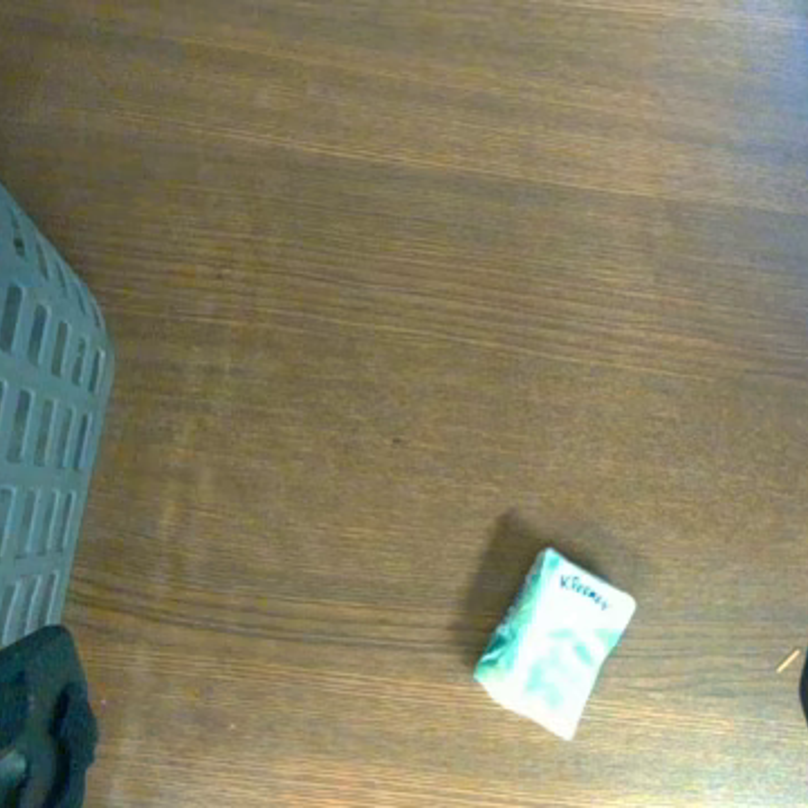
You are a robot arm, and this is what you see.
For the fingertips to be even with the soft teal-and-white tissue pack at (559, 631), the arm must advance 20.1 centimeters.
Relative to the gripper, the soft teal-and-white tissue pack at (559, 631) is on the right.
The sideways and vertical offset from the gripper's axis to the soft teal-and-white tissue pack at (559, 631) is 5.4 centimeters to the right and 18.3 centimeters down.
